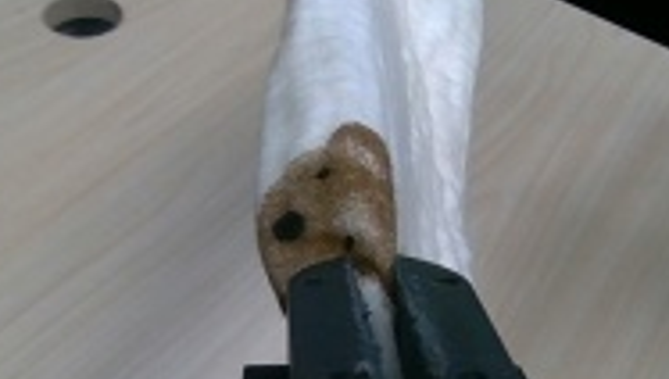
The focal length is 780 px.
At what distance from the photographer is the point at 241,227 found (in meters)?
0.39

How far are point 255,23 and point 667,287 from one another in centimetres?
29.9

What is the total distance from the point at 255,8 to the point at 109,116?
14.4 centimetres

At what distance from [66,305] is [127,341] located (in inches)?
1.37

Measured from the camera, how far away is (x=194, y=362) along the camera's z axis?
33.3 centimetres

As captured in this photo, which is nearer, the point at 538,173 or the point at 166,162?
the point at 166,162

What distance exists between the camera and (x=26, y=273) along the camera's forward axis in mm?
354

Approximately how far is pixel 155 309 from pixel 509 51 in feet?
1.01

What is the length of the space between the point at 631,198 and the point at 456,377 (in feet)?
1.32

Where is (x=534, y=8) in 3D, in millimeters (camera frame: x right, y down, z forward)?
(143, -127, 579)

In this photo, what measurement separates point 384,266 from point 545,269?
30.1cm

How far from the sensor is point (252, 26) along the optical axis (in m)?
0.52

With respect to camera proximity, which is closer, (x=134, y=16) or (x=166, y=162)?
(x=166, y=162)

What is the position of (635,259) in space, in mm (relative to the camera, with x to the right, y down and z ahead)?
(159, 38, 416)

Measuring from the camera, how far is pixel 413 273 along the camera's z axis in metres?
0.12

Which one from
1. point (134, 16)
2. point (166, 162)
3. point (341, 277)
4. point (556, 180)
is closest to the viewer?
point (341, 277)

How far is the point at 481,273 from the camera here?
39.3 centimetres

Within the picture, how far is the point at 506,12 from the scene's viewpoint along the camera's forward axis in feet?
1.88

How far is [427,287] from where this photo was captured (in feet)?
0.35

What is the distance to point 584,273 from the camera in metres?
0.40

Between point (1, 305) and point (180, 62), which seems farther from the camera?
point (180, 62)

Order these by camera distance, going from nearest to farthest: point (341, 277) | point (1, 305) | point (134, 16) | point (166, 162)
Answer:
point (341, 277) → point (1, 305) → point (166, 162) → point (134, 16)

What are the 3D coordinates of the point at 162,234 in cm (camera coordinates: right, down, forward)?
(-8.5, 2.3, 38.3)
